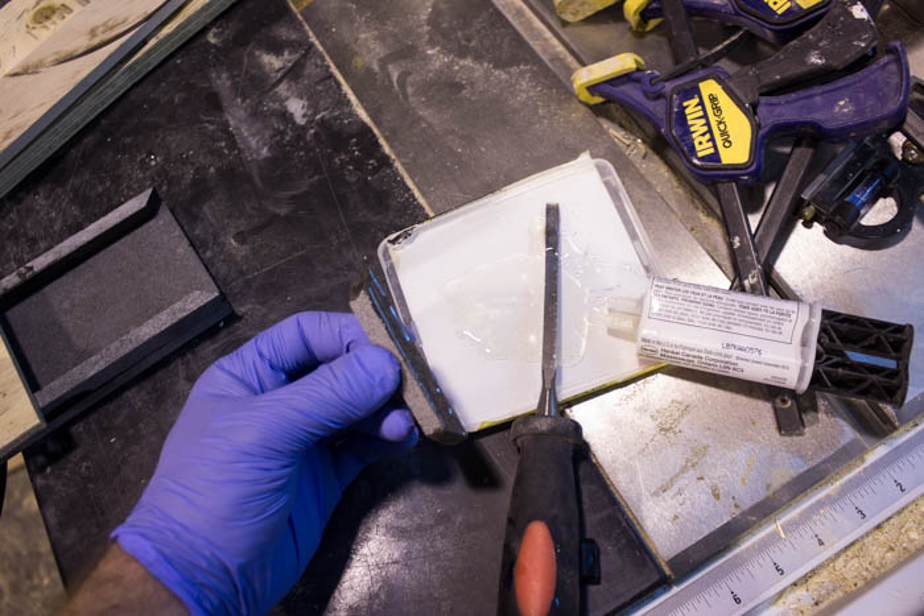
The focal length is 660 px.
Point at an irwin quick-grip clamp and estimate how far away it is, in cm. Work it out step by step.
Position in the image: (743, 116)
Opposite edges: (585, 100), (904, 108)
Span in the image = √((904 − 585)² + (108 − 100)²) = 319 px
Physical span ≈ 15.5 cm
Distance from the camera = focal length × physical span ÷ span in the image = 660 × 15.5 ÷ 319 = 32.1 cm
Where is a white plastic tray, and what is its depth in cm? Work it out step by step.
Position in the image: (506, 281)
Opposite edges: (427, 358), (630, 207)
Span in the image = √((630 − 427)² + (358 − 207)²) = 253 px
Physical span ≈ 13.2 cm
Distance from the camera = focal length × physical span ÷ span in the image = 660 × 13.2 ÷ 253 = 34.4 cm
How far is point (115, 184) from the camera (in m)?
0.400
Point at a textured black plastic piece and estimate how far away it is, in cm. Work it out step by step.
Position in the image: (861, 371)
Opposite edges: (819, 344), (907, 371)
Span in the image = √((907 − 819)² + (371 − 344)²) = 92 px
Physical span ≈ 4.0 cm
Distance from the camera = focal length × physical span ÷ span in the image = 660 × 4.0 ÷ 92 = 28.7 cm
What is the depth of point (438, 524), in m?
0.330
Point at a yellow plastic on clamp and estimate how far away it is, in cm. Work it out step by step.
Position in the image: (603, 74)
Opposite edges: (574, 90), (638, 57)
Span in the image = √((638 − 574)² + (90 − 57)²) = 72 px
Physical span ≈ 3.7 cm
Distance from the camera = focal length × physical span ÷ span in the image = 660 × 3.7 ÷ 72 = 33.9 cm
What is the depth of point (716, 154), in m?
0.320
